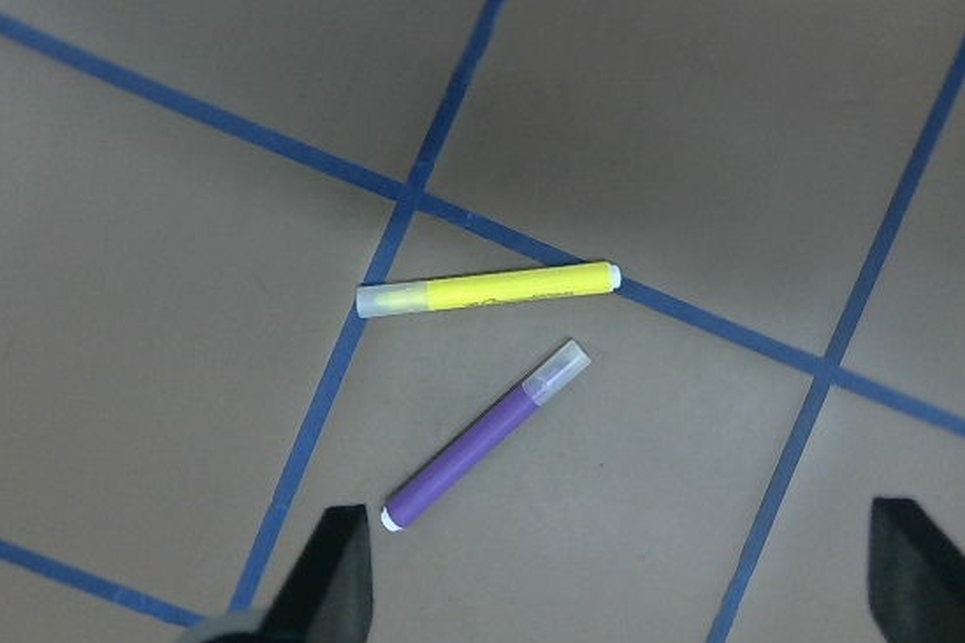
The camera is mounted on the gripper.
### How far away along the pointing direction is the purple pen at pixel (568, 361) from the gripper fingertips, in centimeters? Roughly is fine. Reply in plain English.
The forward distance from the fingertips along the approach axis to the purple pen at pixel (568, 361) is 24 centimeters.

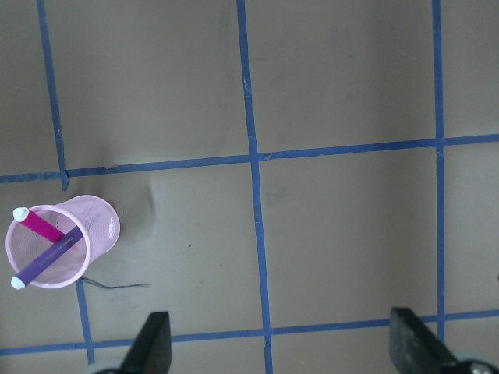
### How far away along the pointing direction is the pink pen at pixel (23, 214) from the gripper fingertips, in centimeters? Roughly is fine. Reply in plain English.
The forward distance from the fingertips along the approach axis to the pink pen at pixel (23, 214) is 20 centimeters.

